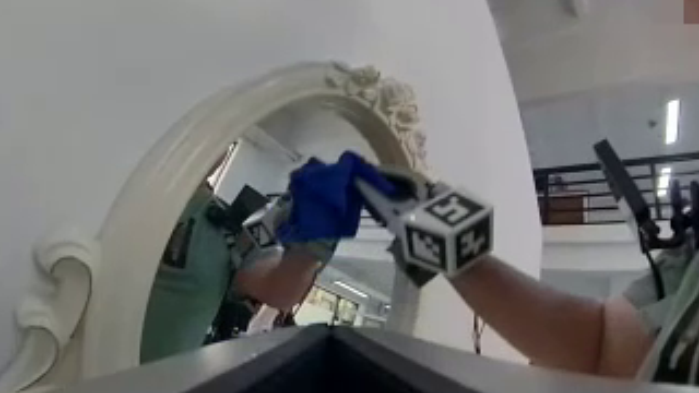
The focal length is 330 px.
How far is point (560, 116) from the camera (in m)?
5.348
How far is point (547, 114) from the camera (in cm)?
550.9
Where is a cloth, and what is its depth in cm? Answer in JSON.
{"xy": [328, 204], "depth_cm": 43.5}
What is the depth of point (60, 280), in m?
0.218
